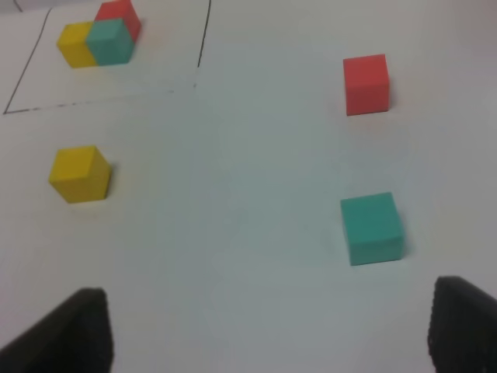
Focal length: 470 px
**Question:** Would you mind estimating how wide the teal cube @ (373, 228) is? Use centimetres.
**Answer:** My estimate is 4.3 cm.

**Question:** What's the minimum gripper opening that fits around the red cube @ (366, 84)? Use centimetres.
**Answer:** About 4.1 cm across.

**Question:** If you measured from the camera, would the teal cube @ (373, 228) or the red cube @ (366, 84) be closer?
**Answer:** It looks like the teal cube is nearer.

